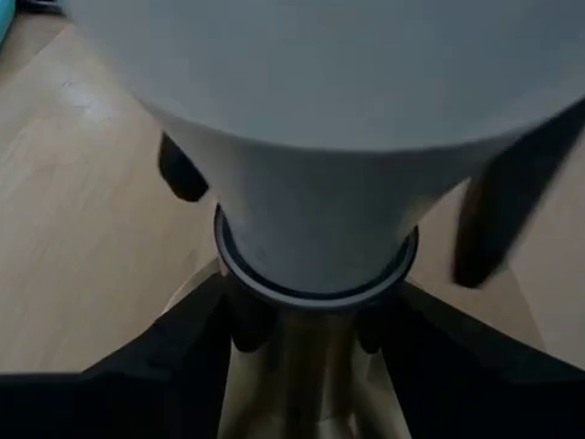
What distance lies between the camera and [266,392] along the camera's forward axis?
11.3cm

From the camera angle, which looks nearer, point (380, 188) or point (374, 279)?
point (380, 188)

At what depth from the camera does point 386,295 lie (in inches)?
3.01

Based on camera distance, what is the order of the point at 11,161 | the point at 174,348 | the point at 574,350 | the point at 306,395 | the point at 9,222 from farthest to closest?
the point at 11,161, the point at 9,222, the point at 574,350, the point at 306,395, the point at 174,348

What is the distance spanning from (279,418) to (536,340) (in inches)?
3.79

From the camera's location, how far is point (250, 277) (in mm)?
76

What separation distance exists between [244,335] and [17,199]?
0.546 ft

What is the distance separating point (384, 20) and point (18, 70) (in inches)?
13.48

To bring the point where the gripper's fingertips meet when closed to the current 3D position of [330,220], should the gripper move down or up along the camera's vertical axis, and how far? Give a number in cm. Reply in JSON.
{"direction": "up", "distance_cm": 2.0}

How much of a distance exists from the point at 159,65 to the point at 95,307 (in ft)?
0.447

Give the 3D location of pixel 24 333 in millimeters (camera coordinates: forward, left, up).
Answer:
(143, 102, -43)

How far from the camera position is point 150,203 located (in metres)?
0.191

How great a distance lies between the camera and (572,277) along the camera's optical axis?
0.532ft

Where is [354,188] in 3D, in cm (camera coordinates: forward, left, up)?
(4.7, -0.7, 0.4)

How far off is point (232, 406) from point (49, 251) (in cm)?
11.3

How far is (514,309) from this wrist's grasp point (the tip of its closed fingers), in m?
0.092

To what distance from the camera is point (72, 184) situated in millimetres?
200

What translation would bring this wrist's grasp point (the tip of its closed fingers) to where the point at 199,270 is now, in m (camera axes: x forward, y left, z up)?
(0.054, 0.043, -0.001)

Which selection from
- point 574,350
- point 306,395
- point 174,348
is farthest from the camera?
point 574,350

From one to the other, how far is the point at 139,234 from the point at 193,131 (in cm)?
14.7

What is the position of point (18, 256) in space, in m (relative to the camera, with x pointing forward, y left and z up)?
(0.167, 0.122, -0.017)

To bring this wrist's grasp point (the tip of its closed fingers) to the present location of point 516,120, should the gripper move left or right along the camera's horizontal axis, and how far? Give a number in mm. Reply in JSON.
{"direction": "right", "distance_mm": 18}

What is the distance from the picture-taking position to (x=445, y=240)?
175 mm

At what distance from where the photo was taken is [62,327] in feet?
0.475

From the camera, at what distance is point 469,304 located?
0.504ft

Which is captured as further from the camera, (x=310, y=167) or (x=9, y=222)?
(x=9, y=222)

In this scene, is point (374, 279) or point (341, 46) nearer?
point (341, 46)
